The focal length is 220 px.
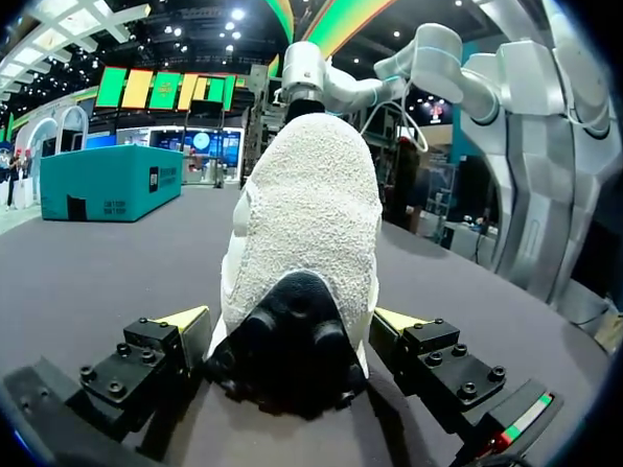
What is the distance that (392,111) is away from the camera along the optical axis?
2562 mm

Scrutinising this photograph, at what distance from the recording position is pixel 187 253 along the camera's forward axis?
23.4 cm

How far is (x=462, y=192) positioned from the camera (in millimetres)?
1232

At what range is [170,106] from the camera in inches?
161.85

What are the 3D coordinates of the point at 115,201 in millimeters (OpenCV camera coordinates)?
(-347, -58, 276)

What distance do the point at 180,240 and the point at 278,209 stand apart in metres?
0.266

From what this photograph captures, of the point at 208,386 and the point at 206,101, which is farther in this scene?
the point at 206,101

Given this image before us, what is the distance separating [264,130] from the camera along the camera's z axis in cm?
220.1

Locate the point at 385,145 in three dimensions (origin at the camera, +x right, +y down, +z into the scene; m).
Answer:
(0.996, -1.171, 2.691)

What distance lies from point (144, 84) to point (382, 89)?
6.324 meters

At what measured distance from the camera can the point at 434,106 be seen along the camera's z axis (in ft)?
12.779

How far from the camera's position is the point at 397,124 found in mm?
2658

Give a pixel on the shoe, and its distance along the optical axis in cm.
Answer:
(308, 212), 6.3 cm

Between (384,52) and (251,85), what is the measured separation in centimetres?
374.0

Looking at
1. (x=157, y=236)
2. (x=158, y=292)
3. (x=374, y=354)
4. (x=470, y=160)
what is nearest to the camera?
(x=374, y=354)

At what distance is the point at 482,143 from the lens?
1.547ft

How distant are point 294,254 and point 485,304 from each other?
26.5cm

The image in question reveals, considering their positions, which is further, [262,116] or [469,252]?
[262,116]
